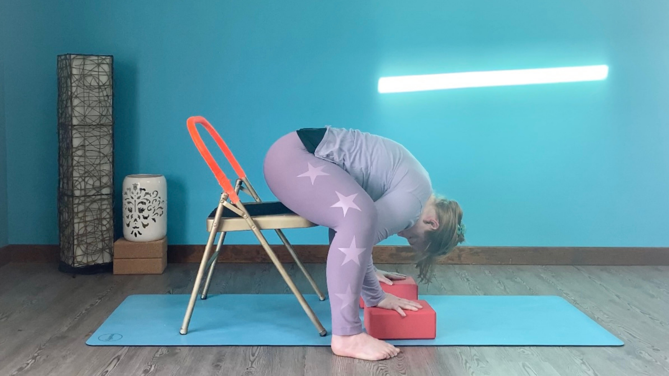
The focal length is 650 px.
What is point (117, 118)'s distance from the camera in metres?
3.66

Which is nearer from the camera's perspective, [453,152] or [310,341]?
[310,341]

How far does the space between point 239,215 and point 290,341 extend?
0.53 m

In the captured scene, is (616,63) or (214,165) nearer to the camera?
(214,165)

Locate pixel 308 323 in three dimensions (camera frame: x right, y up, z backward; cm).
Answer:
(-11, -56, -267)

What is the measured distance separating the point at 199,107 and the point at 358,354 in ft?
6.30

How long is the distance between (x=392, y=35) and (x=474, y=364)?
2.03 meters

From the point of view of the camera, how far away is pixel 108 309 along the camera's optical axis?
285 centimetres

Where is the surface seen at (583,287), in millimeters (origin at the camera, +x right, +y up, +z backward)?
(1283, -513, -3328)

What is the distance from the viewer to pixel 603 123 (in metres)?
3.76

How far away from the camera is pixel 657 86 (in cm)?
375

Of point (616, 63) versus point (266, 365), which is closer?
point (266, 365)

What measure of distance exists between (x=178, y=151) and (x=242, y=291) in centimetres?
100

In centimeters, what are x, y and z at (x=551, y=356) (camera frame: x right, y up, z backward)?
(80, -62, -238)

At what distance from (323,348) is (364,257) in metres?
0.39

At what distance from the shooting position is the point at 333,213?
7.70ft

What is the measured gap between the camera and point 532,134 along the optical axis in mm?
3756

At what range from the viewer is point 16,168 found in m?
3.65

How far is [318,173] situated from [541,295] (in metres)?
1.44

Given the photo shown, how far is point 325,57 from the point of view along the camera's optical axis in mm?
3672

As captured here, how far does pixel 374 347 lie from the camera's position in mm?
2340
